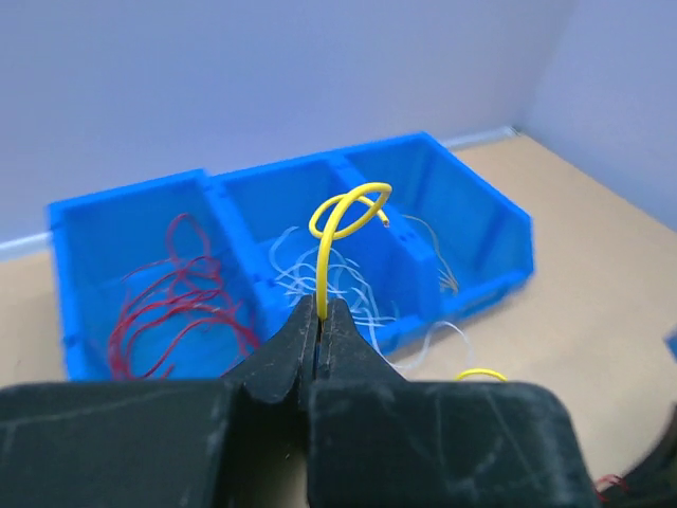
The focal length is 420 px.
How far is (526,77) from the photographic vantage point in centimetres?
77.8

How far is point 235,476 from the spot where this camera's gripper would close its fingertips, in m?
0.108

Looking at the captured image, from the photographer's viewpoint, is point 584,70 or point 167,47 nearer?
point 167,47

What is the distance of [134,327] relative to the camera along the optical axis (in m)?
0.434

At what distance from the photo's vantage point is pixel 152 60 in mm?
460

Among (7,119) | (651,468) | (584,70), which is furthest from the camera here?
(584,70)

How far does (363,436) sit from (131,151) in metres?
0.573

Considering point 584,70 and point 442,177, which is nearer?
point 442,177

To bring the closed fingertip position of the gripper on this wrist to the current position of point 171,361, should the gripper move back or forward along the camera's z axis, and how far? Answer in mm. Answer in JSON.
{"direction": "forward", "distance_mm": 262}

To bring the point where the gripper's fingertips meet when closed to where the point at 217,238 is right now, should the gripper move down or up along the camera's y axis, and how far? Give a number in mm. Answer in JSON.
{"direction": "up", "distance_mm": 39}

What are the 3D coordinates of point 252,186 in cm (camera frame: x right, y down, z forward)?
(-10.4, -8.5, 48.0)

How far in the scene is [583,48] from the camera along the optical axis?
71.2 cm

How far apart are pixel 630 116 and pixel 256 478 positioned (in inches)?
33.00

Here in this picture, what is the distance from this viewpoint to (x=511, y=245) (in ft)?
1.505

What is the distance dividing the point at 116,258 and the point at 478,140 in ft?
2.200

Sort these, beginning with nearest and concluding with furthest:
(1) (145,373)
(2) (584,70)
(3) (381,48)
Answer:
(1) (145,373), (3) (381,48), (2) (584,70)

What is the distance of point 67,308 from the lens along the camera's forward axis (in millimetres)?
317

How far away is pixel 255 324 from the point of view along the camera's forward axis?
39.2 cm

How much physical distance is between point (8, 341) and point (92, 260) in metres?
0.112

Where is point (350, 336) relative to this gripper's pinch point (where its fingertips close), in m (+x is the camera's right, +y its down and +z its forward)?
(0.008, 0.003, -0.046)

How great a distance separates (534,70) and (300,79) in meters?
0.485

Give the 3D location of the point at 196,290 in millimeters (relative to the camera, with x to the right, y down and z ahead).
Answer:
(-167, 35, 475)

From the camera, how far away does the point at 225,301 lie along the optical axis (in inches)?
18.30

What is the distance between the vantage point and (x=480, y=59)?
694 mm

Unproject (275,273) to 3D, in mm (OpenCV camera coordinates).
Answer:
(-81, 17, 511)

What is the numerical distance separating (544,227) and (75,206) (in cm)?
61.6

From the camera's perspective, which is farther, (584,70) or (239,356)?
(584,70)
